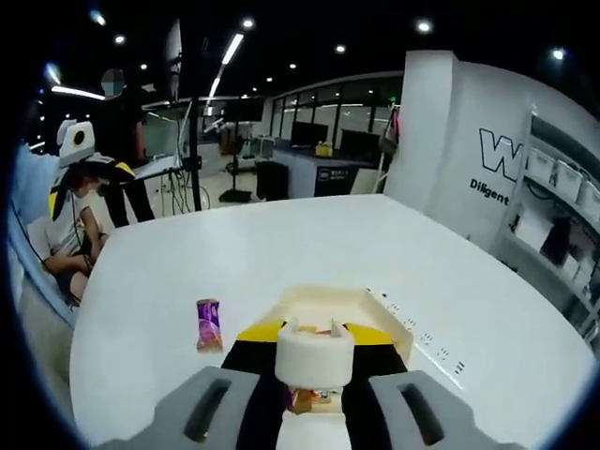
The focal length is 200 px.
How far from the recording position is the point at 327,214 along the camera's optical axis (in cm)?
65.8

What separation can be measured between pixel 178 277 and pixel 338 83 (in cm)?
475.8

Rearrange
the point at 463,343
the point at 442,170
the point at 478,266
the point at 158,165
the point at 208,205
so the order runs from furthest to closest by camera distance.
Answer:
the point at 208,205
the point at 442,170
the point at 158,165
the point at 478,266
the point at 463,343

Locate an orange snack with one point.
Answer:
(300,400)

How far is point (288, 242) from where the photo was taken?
1.552 feet

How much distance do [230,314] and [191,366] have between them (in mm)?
106

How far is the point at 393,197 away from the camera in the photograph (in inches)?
94.73

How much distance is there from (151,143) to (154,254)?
17.959 ft

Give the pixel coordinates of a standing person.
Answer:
(127, 122)

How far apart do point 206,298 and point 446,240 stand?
0.747m

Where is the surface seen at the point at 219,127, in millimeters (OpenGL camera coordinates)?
(-2180, 2559, -3890)

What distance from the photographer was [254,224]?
53.4cm

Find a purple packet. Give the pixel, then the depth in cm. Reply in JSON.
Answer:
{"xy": [207, 323], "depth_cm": 22.7}

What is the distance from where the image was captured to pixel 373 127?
3.115 m

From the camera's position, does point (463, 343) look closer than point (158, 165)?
Yes

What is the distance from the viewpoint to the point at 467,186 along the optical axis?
5.653 ft

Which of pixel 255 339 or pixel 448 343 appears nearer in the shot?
pixel 255 339

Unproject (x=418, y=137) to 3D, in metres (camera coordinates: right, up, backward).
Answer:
(1.274, 1.140, -1.893)

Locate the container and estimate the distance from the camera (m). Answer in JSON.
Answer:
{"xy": [324, 301], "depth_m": 0.309}

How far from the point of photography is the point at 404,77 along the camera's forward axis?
5.772 feet

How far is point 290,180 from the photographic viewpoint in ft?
8.365

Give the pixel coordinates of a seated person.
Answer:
[75, 221]
